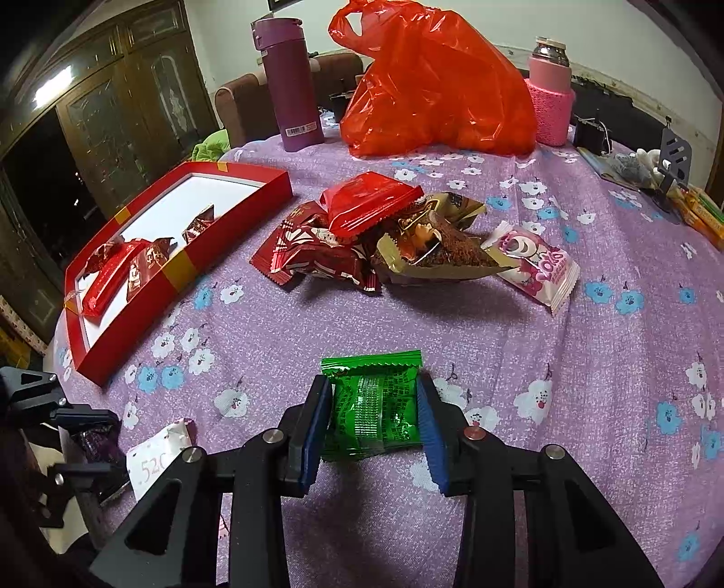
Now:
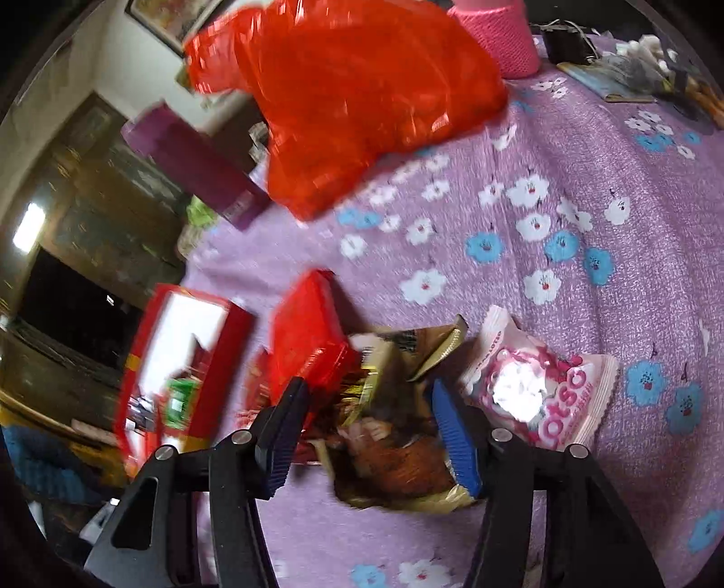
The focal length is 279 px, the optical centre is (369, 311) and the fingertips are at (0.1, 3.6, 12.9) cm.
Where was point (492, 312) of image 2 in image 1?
[503, 224]
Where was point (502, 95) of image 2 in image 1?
[531, 146]
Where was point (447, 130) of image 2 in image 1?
[489, 145]
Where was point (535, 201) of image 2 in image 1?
[536, 192]
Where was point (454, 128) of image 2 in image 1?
[494, 147]
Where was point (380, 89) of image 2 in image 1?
[460, 101]
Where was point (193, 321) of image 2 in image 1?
[210, 194]
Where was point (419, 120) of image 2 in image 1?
[476, 131]
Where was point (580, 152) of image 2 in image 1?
[571, 188]
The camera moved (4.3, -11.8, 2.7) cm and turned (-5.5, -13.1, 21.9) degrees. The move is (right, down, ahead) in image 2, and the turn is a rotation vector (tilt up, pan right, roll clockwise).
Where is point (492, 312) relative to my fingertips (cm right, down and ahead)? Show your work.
In image 1: (503, 224)
Lens distortion: too large to triangulate
Estimated depth ≈ 12.1 cm
Right of the camera ≈ 5.8 cm
Down from the camera ≈ 0.0 cm
Offset = (right, down, depth) - fingertips = (5.8, 0.0, 12.1) - (0.1, 3.6, 12.9) = (5.7, -3.6, -0.8) cm
Between the fingers? no
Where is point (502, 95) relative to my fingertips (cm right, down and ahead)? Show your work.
In image 1: (531, 146)
Lens distortion: too large to triangulate
Estimated depth ≈ 16.9 cm
Right of the camera ≈ 11.7 cm
Down from the camera ≈ -19.1 cm
Offset = (right, down, depth) - fingertips = (11.7, -19.1, 16.9) - (0.1, 3.6, 12.9) = (11.6, -22.7, 4.0) cm
Between the fingers? no
